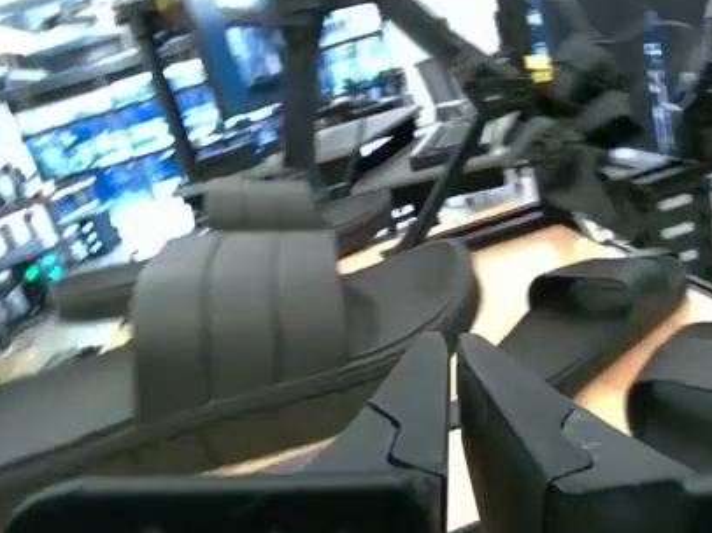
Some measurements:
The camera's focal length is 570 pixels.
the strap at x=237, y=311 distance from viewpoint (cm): 24
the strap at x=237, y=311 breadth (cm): 9
